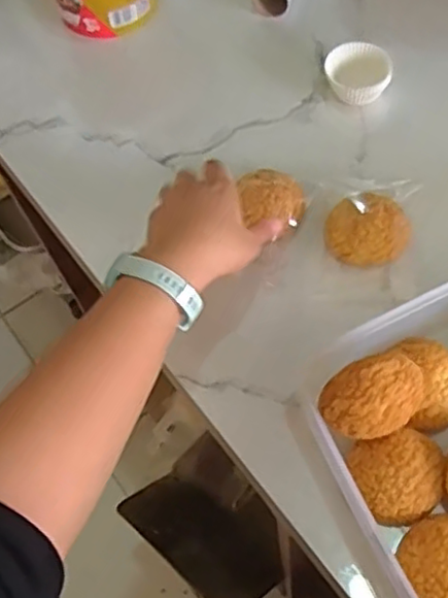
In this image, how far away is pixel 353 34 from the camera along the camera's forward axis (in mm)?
731

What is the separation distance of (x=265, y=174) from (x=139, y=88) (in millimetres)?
201

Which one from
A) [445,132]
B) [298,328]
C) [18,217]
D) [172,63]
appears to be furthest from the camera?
[18,217]

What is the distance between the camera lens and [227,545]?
95.8cm

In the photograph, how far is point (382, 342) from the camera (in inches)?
19.73

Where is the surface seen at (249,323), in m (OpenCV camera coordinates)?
(0.022, 0.021, 0.571)

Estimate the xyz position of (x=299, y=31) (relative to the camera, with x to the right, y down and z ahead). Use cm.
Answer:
(8.2, -28.6, 73.4)

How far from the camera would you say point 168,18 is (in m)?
0.762

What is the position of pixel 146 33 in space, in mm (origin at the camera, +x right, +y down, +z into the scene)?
(-82, -288, 760)

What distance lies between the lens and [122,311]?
1.380 feet

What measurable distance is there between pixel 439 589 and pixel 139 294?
272mm

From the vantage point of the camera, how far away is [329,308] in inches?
22.23

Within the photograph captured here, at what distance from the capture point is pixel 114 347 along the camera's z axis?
416 mm

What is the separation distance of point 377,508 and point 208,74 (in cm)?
48.4

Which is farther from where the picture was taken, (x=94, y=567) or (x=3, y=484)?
(x=94, y=567)

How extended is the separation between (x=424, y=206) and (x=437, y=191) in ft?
0.083

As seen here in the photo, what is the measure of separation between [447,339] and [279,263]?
0.156 metres

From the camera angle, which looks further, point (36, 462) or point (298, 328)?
point (298, 328)

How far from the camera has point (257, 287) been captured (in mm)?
580

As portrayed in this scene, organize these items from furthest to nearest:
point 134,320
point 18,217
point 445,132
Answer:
1. point 18,217
2. point 445,132
3. point 134,320

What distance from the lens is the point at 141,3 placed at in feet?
2.446

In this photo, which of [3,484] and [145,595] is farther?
[145,595]

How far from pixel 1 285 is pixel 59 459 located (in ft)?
2.561
